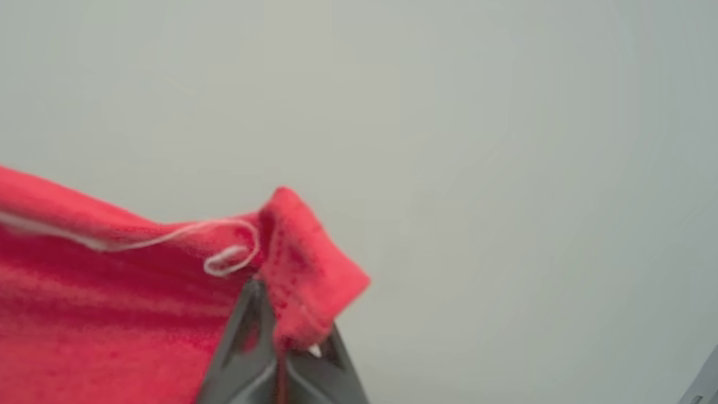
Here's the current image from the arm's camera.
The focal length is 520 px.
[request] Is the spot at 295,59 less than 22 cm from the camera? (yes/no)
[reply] no
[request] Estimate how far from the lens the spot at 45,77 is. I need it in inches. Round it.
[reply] approximately 21 in
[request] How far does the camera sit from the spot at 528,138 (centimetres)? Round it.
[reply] approximately 53 cm
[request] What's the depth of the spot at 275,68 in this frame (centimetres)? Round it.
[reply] approximately 52 cm
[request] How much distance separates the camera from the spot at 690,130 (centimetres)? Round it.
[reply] approximately 52 cm
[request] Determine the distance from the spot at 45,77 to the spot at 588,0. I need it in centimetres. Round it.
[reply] approximately 54 cm
